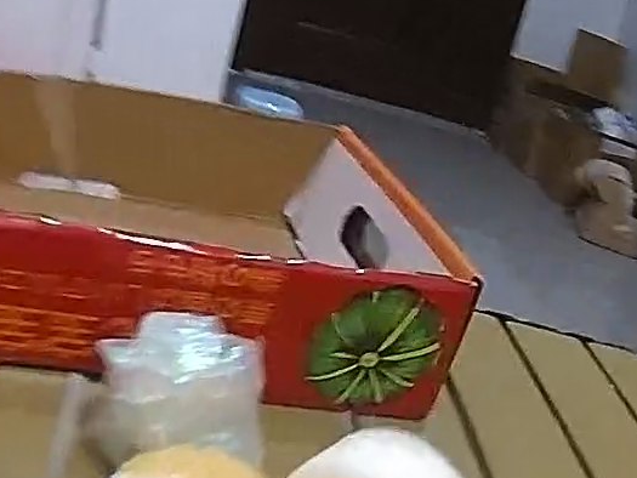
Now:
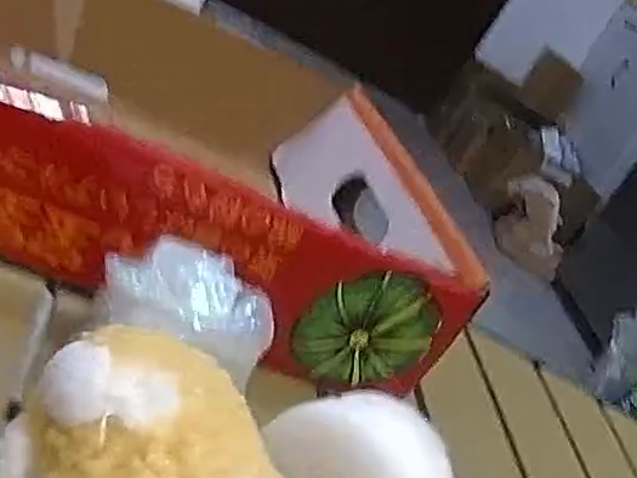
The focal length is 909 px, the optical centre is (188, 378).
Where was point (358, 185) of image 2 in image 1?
[360, 216]
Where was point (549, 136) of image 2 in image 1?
[604, 116]
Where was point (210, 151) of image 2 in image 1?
[219, 220]
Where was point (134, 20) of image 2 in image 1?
[121, 119]
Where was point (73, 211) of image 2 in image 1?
[73, 309]
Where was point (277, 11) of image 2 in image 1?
[313, 65]
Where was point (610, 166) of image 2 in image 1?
out of view
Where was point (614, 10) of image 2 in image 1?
out of view
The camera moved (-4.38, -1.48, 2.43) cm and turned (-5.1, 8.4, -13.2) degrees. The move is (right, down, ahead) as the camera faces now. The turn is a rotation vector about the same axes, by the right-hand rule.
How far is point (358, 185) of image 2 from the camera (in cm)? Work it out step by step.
Same point in image 1: (360, 216)
Lens distortion: small
Corrected for the turn = (360, 216) rotated by (5.1, -8.4, 13.2) degrees = (269, 164)
Parallax in x = 269 − 358 = -89 px
Pixels from centre = 269 − 188 = 81 px
Depth = (focal length × move right − pixels from centre × move ahead) / parallax = (909 × (-4.38) − 81 × 2.43) / (-89) = (-3981.42 − 196.83) / (-89) = -4178.25 / (-89) = 46.9 cm
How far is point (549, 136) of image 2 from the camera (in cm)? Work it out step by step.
Same point in image 1: (604, 116)
Lens distortion: too large to triangulate
Depth by eye ≈ 325.8 cm
